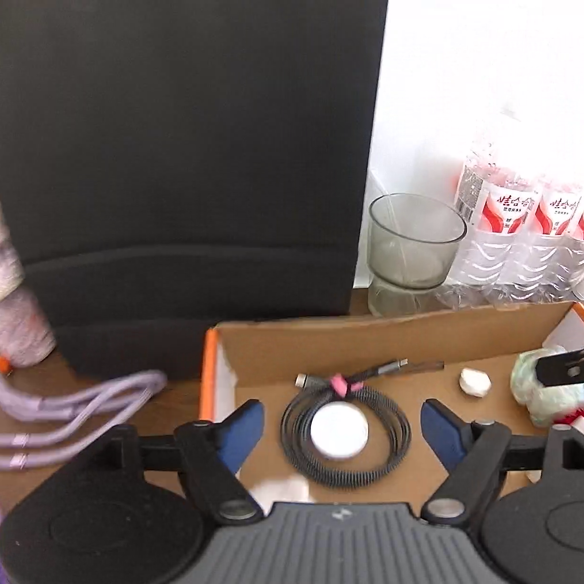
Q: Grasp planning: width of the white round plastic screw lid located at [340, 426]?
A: About 4.1 cm.
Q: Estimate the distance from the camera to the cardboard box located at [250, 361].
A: The cardboard box located at [250, 361] sits about 25.9 cm away.
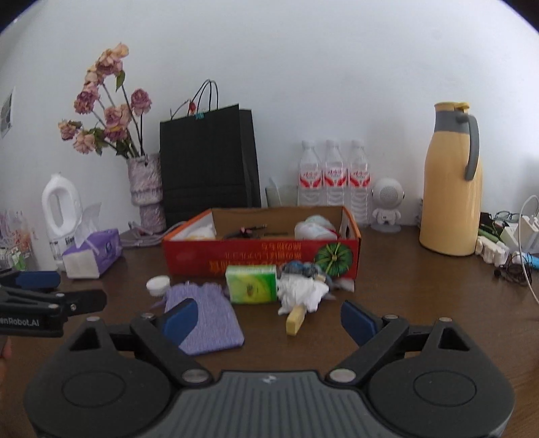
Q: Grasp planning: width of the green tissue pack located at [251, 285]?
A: About 6.5 cm.
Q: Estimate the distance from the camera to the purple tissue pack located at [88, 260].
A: The purple tissue pack located at [88, 260] sits about 41.3 cm away.
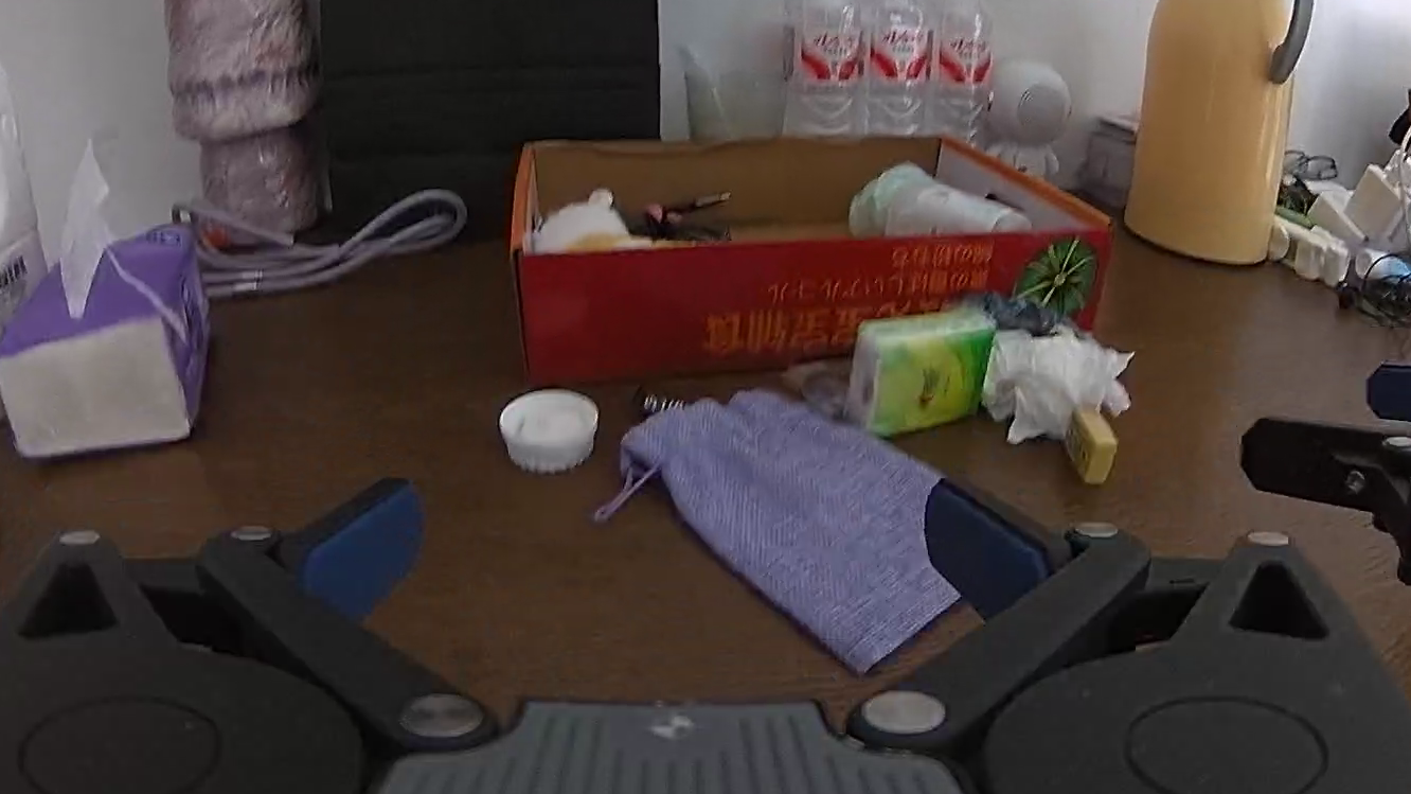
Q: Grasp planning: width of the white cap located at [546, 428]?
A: About 3.9 cm.
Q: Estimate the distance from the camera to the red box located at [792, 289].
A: The red box located at [792, 289] sits about 37.7 cm away.
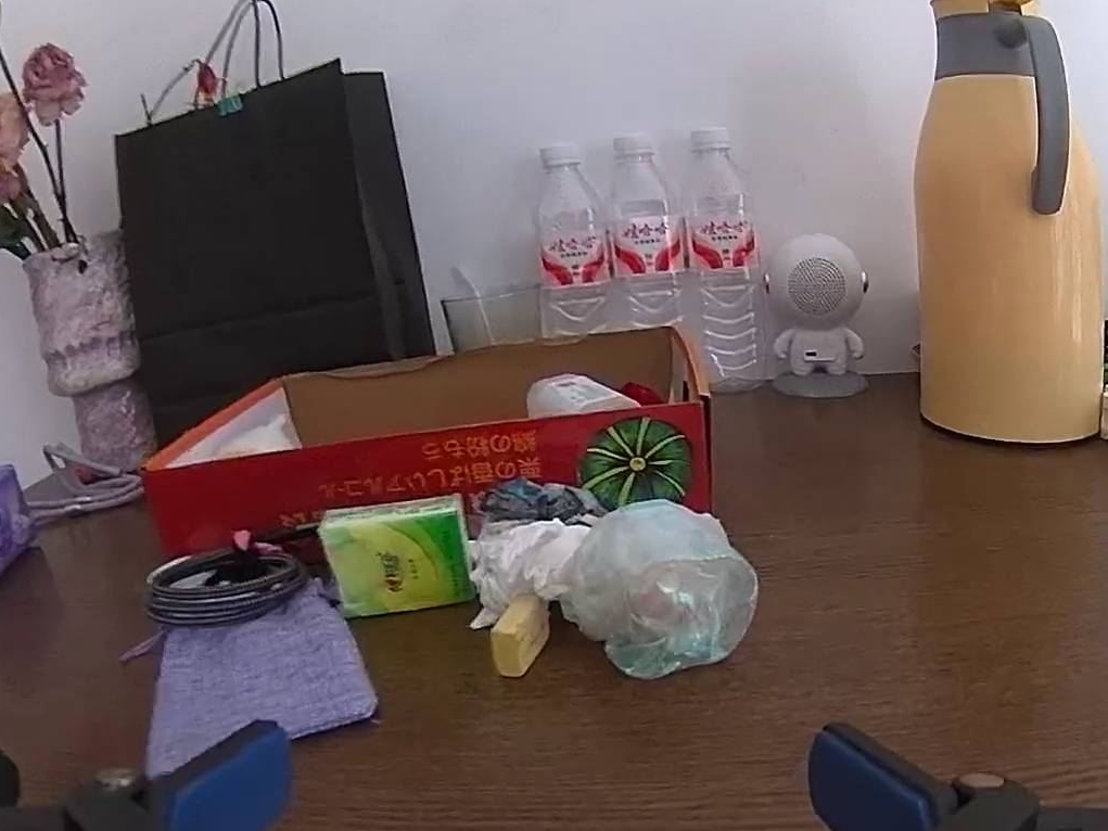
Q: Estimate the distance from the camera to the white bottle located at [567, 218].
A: The white bottle located at [567, 218] sits about 63.0 cm away.
